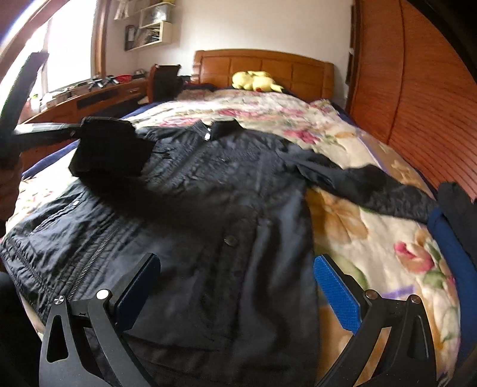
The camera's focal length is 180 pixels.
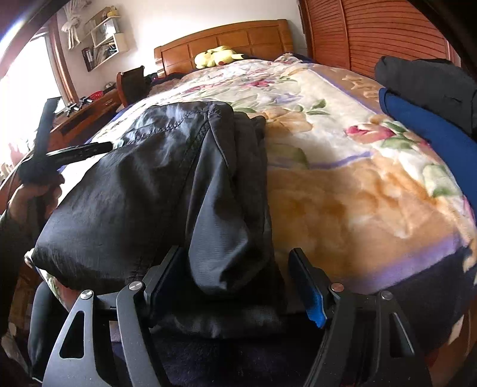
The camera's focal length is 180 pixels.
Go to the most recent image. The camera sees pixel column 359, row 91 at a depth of 12.6 inches.
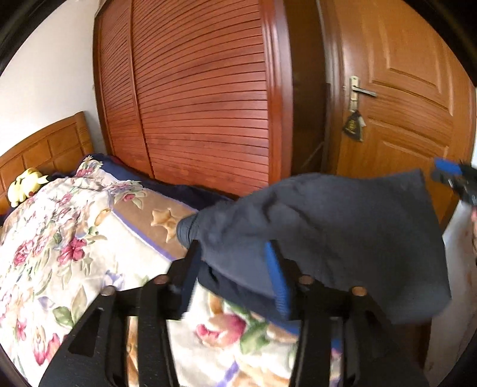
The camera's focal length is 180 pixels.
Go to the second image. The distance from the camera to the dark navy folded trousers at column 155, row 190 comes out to 5.5 inches.
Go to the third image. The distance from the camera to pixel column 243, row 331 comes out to 9.9 inches.
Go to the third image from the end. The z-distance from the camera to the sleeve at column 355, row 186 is 13.3 inches.
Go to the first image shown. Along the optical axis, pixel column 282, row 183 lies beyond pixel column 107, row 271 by 7.2 inches.
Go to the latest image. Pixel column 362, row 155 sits 28.1 inches from the camera.
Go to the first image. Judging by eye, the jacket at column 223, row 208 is 11.5 inches from the camera.
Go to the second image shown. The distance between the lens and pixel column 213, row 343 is 3.4 inches.
